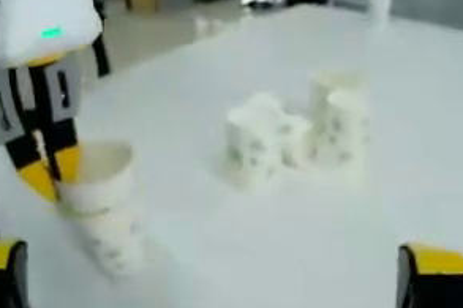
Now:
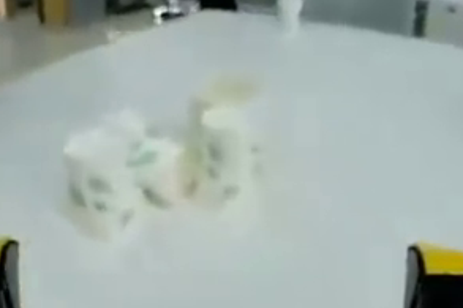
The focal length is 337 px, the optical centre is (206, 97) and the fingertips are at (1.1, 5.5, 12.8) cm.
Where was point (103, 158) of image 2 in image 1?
[258, 125]
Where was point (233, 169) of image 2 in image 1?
[348, 140]
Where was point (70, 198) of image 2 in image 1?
[227, 154]
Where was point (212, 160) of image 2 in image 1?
[334, 131]
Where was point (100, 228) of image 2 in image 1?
[248, 180]
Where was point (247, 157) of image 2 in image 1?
[359, 131]
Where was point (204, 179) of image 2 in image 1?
[324, 147]
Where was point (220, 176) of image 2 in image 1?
[338, 144]
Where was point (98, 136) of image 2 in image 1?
[250, 109]
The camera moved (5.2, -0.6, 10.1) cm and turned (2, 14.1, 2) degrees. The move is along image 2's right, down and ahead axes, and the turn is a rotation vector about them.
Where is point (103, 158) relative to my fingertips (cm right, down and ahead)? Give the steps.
Same point in image 1: (258, 125)
Lens distortion: too large to triangulate
Estimated depth ≈ 25.4 cm
Right of the camera ≈ -8.1 cm
Down from the camera ≈ 4.8 cm
From the fingertips = (right, down, depth) - fingertips = (-8.1, 4.8, 25.4) - (1.1, 5.5, 12.8) = (-9.2, -0.7, 12.6) cm
Would the fingertips close on that exact spot? no
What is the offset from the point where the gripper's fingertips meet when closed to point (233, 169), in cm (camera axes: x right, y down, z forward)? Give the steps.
Same point in image 1: (348, 140)
Lens distortion: too large to triangulate
Estimated depth ≈ 29.7 cm
Right of the camera ≈ 2.4 cm
Down from the camera ≈ 6.5 cm
From the fingertips = (right, down, depth) - fingertips = (2.4, 6.5, 29.7) - (1.1, 5.5, 12.8) = (1.3, 1.0, 16.9) cm
Would the fingertips close on that exact spot? no
